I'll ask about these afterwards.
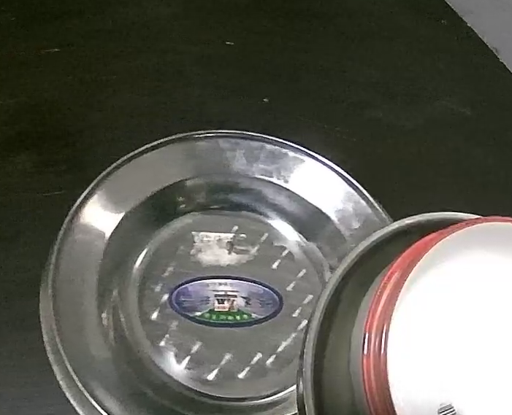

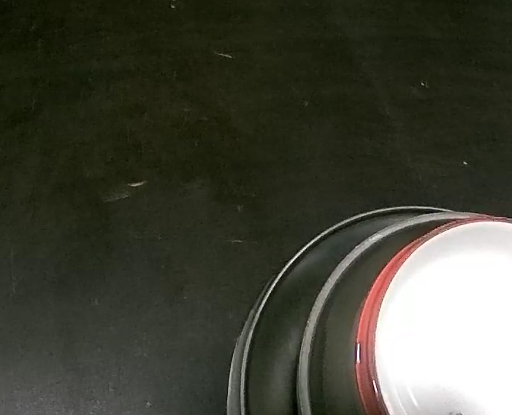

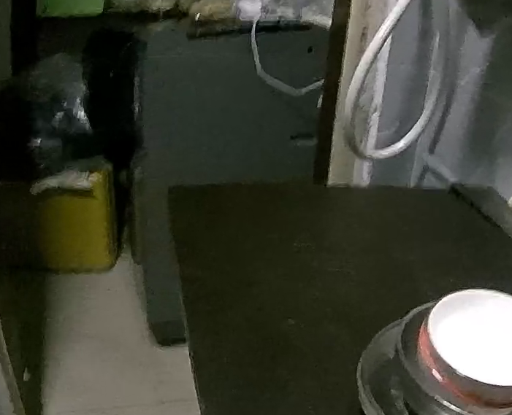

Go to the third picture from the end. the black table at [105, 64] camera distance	35.3 cm.
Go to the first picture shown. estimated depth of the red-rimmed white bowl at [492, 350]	15.3 cm.
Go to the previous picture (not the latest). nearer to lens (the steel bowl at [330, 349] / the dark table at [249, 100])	The steel bowl.
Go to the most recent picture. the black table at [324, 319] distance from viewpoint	48.3 cm.
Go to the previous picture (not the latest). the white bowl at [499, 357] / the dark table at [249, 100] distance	23.2 cm.
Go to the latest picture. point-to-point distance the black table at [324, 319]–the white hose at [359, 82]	40.9 cm.
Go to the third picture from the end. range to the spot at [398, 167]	34.9 cm.
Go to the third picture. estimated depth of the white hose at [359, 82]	76.5 cm.
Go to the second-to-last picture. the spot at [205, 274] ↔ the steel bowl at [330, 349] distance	12.7 cm.
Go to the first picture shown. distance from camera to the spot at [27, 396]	22.8 cm.
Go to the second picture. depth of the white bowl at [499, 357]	14.3 cm.
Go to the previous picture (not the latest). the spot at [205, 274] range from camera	26.6 cm.
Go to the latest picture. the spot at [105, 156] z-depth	176.2 cm.
